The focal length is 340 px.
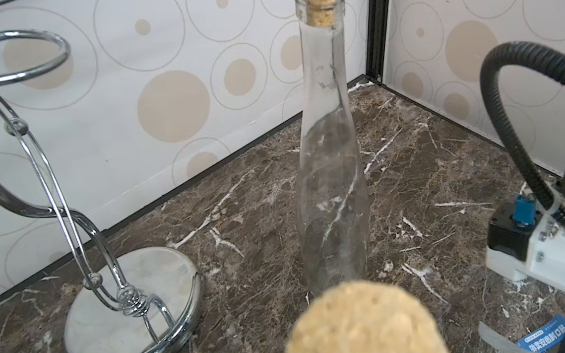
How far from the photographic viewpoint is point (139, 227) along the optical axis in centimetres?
53.0

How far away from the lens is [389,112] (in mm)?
629

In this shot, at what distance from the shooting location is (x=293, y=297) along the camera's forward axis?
16.37 inches

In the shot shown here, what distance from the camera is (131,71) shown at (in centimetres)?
49.1

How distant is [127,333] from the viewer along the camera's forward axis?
40.5 centimetres

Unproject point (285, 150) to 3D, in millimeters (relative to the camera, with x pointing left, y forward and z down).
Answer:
(-11, 597, -42)

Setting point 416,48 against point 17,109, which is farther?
point 416,48

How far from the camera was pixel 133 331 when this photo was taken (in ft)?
1.33

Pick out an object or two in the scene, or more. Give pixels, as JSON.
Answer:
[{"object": "clear bottle", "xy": [332, 197]}, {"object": "wire rack", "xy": [109, 297]}]

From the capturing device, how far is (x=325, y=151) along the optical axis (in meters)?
0.26

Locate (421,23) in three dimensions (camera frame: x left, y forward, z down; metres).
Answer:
(-0.272, 0.623, -0.279)

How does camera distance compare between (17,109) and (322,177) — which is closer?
(322,177)

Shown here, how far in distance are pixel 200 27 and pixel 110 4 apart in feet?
0.35

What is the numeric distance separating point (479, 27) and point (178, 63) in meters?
0.48

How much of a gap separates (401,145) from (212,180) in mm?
317

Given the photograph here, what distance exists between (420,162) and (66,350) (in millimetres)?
512

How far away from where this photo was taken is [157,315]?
41.4cm

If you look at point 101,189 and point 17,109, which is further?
point 101,189
